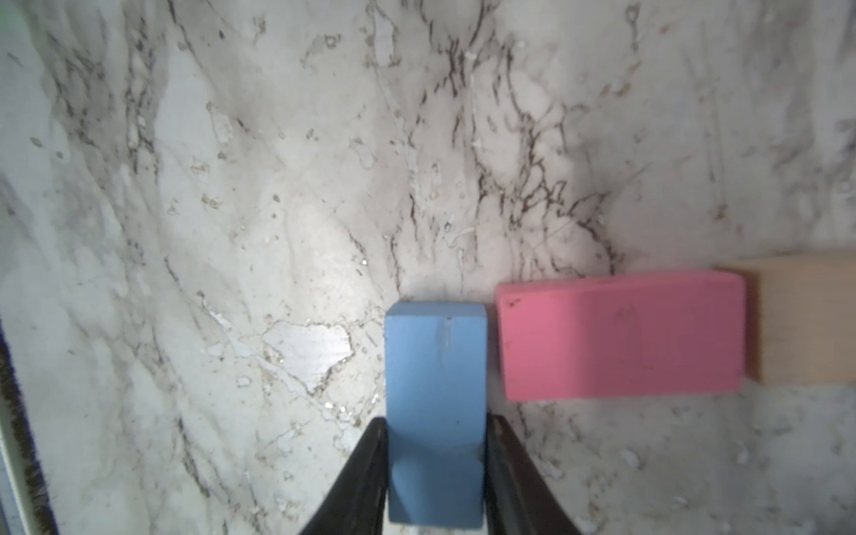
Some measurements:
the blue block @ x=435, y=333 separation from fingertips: 36 millimetres
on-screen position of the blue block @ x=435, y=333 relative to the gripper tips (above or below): above
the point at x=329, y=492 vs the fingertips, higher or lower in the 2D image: lower
